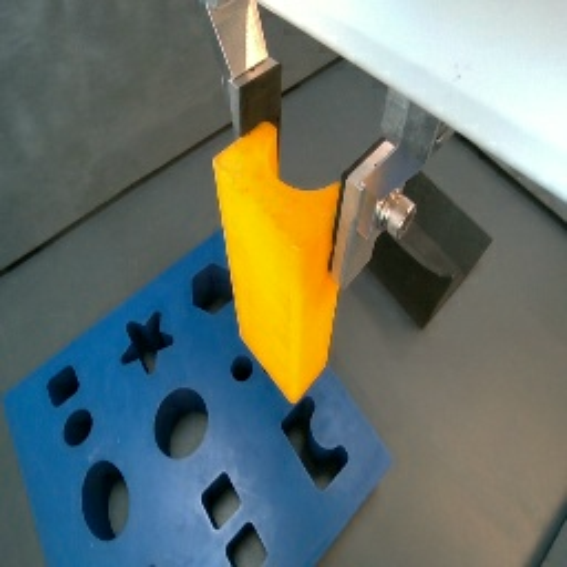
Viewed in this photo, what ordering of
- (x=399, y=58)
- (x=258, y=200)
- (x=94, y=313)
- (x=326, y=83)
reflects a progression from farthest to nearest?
(x=326, y=83), (x=94, y=313), (x=258, y=200), (x=399, y=58)

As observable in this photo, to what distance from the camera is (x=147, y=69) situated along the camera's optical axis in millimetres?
434

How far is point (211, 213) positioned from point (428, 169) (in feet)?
0.969

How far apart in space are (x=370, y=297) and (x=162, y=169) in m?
0.297

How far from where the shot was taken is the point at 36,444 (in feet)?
0.885

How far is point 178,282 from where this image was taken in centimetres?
33.3

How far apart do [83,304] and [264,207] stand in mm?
331

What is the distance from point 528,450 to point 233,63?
363 millimetres

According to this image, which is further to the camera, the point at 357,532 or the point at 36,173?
the point at 36,173

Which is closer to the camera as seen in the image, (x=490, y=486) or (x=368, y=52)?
(x=368, y=52)

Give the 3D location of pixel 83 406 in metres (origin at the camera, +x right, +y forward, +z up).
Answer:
(-0.159, 0.283, -0.074)

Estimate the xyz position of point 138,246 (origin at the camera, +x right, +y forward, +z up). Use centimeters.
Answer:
(-16.5, 41.1, 3.5)

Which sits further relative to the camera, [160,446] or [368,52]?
[160,446]

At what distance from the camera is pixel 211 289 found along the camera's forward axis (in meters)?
0.367

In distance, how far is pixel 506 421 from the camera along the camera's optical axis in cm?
33.1

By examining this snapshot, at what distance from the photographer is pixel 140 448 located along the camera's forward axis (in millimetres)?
270

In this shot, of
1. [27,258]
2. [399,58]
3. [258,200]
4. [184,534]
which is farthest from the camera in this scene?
[27,258]

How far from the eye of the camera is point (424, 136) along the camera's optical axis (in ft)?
0.316

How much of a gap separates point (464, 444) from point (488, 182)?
0.278 m

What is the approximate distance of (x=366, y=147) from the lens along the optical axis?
485mm

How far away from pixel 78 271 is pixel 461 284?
1.441 ft

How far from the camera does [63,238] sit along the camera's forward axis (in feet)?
1.360

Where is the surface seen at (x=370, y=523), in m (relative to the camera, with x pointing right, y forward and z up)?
(0.080, 0.294, -0.153)
